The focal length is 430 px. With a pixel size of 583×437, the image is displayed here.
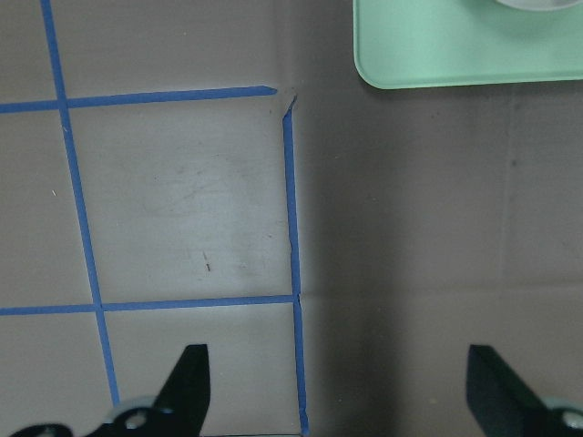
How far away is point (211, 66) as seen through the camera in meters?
0.444

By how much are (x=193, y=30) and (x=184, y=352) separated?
39.2 cm

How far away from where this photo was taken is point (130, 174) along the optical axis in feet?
1.549

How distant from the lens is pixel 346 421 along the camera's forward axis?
55.0cm

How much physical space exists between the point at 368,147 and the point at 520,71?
173 mm

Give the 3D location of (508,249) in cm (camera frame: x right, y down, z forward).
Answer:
(24.1, 3.7, 49.0)

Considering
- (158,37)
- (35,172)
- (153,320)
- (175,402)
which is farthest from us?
(153,320)

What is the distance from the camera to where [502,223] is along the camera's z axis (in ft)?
1.581

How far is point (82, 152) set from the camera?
467mm

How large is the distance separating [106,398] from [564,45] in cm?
67.0

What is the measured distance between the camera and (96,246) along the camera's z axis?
0.494 meters

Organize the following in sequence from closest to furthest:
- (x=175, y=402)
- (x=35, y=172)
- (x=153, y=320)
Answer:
1. (x=175, y=402)
2. (x=35, y=172)
3. (x=153, y=320)

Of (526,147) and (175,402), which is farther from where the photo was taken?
(526,147)

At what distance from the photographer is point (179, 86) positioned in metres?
0.449

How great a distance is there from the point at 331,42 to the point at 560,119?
25.8 cm

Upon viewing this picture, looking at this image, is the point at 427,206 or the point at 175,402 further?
the point at 427,206

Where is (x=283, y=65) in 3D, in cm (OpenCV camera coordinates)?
(-1.6, -15.9, 44.3)

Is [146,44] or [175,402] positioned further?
[146,44]

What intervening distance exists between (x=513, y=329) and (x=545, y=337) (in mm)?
42

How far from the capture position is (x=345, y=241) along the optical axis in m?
0.489

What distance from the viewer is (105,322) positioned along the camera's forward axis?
0.519m

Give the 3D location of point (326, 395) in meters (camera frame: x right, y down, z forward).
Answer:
(0.035, 0.226, 0.540)

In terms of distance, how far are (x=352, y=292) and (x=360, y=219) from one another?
0.293ft
